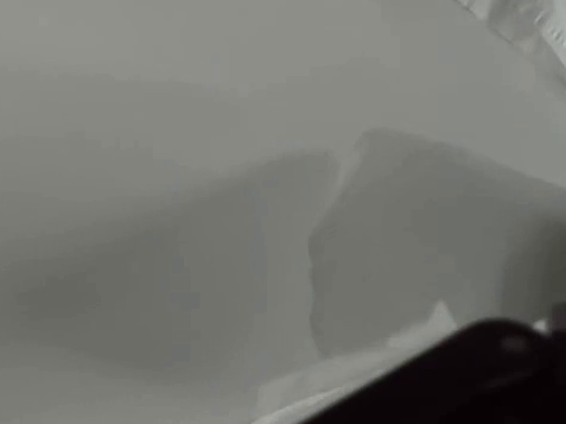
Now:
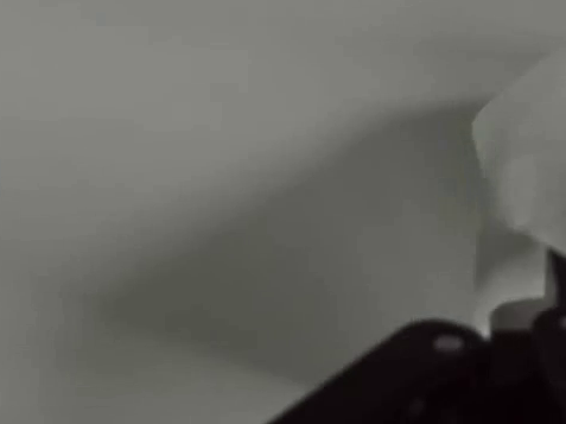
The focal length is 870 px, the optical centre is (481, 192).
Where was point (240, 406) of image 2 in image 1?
[147, 259]
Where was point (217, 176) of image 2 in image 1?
[146, 112]
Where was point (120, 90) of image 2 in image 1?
[87, 51]
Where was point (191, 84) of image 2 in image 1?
[135, 51]
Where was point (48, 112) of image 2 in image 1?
[39, 60]
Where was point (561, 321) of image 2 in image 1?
on the gripper
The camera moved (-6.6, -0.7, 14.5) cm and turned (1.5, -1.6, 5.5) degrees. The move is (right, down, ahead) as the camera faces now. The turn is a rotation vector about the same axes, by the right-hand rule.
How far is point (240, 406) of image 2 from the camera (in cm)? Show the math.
In image 1: (147, 259)
Lens distortion: small
With the camera's turn undone = (147, 259) rotated by (-1.5, 1.6, -5.5) degrees = (183, 311)
Disparity in y = 311 - 406 = -95 px
Pixels from centre = 311 - 192 = 119 px
Depth = (focal length × move down - pixels from centre × move ahead) / disparity = (870 × (-0.7) - 119 × 14.5) / (-95) = (-609 - 1725.5) / (-95) = -2334.5 / (-95) = 24.6 cm
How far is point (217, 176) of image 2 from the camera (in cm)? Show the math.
In image 1: (146, 112)
Lens distortion: small
With the camera's turn undone = (146, 112) rotated by (-1.5, 1.6, -5.5) degrees = (169, 166)
Disparity in x = 169 - 217 = -48 px
Pixels from centre = 169 - 481 = -312 px
Depth = (focal length × move right - pixels from centre × move ahead) / disparity = (870 × (-6.6) - (-312) × 14.5) / (-48) = (-5742 - (-4524)) / (-48) = -1218 / (-48) = 25.4 cm
